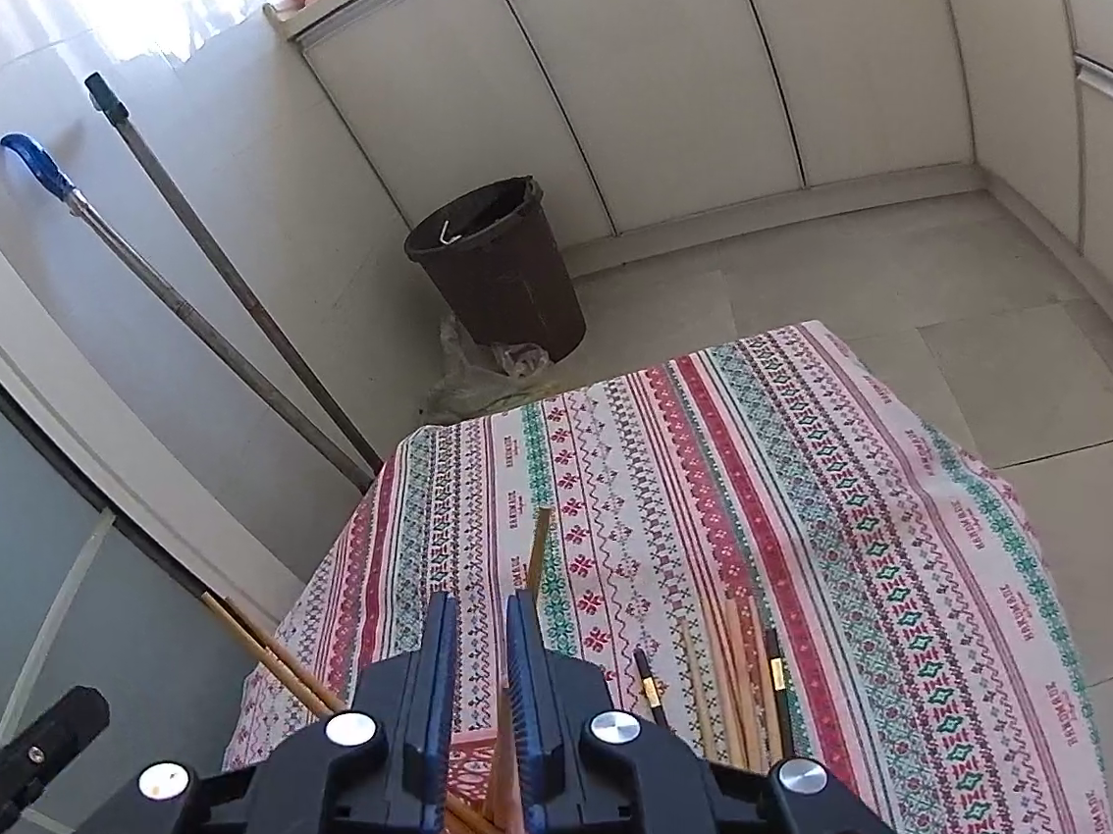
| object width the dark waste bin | 8.3 inches |
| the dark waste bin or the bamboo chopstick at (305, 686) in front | The bamboo chopstick |
